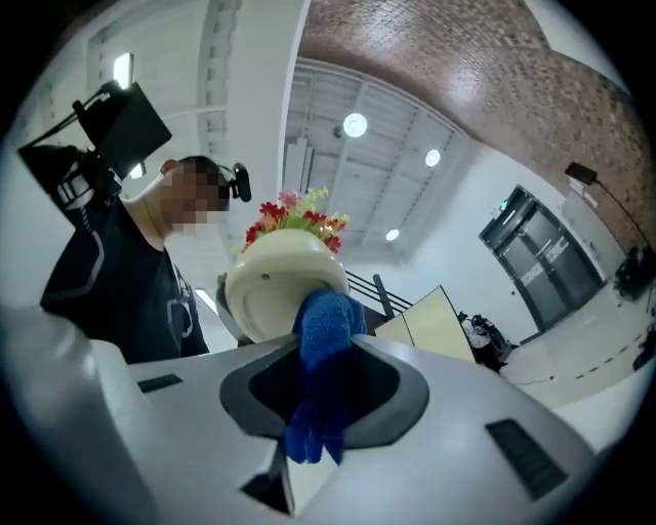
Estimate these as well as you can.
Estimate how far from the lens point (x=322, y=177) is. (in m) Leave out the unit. 4.682
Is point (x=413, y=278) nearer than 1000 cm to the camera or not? yes
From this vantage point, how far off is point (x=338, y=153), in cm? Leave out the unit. 410.9
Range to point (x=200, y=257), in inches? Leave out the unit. 88.8
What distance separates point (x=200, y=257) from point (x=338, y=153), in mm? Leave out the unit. 4464
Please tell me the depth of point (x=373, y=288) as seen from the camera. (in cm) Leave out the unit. 441.0
